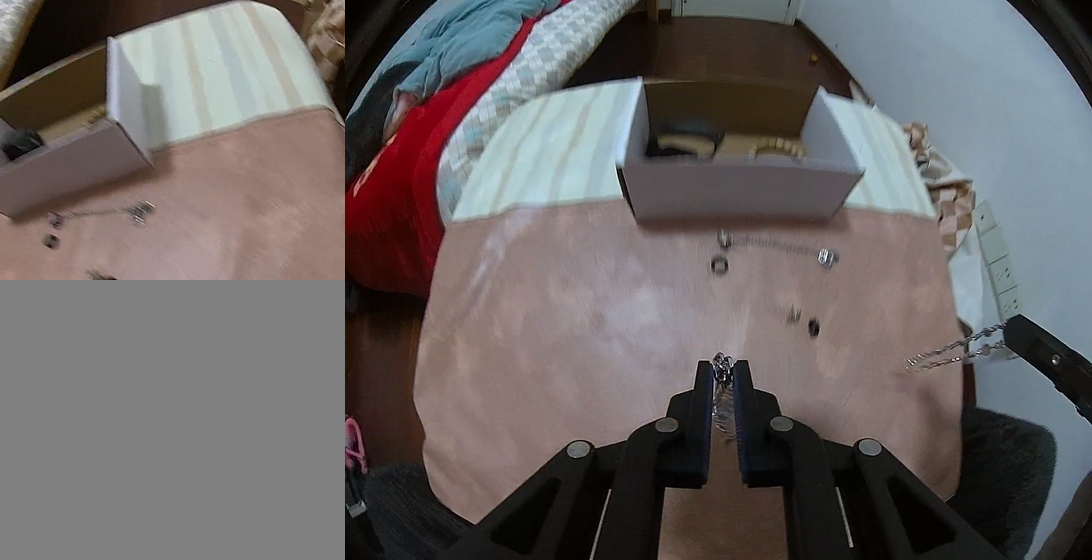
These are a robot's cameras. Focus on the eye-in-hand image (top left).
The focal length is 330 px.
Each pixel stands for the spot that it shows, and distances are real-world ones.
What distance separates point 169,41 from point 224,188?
0.221 metres

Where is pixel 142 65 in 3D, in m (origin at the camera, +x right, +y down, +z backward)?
(-0.036, -0.092, -0.392)

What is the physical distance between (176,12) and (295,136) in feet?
3.819

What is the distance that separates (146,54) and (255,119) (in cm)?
18.0

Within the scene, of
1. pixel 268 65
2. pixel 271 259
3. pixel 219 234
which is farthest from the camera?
pixel 268 65

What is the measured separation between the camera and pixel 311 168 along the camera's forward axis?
0.797 feet

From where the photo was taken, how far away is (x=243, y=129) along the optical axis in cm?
28.5

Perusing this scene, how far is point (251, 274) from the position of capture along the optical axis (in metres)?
0.210

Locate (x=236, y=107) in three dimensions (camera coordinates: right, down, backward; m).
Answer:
(0.058, -0.031, -0.303)

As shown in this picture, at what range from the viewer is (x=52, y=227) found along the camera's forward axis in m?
0.295

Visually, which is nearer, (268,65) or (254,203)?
(254,203)

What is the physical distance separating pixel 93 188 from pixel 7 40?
0.644 metres

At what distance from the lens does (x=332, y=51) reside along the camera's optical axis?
0.570 metres

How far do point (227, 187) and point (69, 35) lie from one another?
1.482m

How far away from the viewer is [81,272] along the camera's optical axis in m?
0.256

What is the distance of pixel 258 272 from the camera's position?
0.210 m

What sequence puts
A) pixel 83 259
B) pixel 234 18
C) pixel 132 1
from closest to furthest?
pixel 83 259 → pixel 234 18 → pixel 132 1

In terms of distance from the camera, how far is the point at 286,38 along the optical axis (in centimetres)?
33.4

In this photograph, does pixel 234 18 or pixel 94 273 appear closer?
pixel 94 273

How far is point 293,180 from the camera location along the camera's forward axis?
242mm

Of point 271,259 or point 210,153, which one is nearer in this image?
point 271,259

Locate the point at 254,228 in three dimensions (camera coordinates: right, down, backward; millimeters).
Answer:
(61, 64, -230)

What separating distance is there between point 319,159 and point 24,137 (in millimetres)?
270
